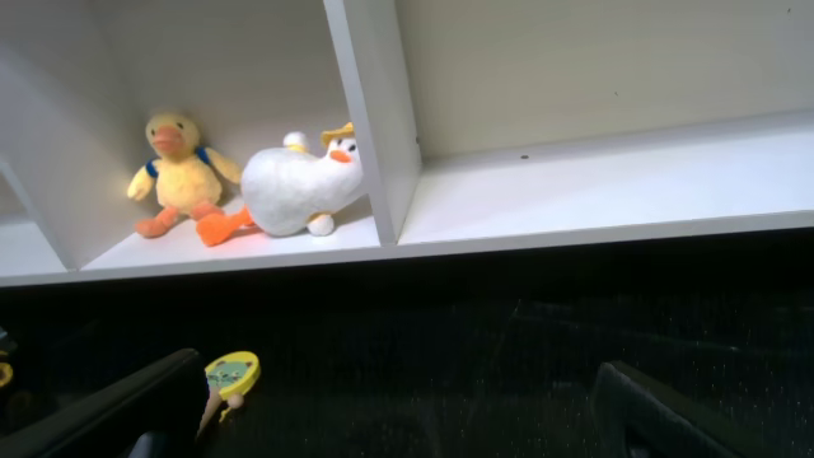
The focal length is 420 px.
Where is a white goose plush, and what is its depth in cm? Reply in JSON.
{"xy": [299, 188], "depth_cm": 34.0}
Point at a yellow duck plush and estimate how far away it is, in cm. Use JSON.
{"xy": [177, 172], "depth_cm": 43.7}
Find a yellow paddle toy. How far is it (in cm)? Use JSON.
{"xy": [229, 378], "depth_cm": 33.3}
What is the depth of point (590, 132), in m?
0.462
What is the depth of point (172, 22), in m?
0.430
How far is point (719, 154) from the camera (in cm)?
36.5
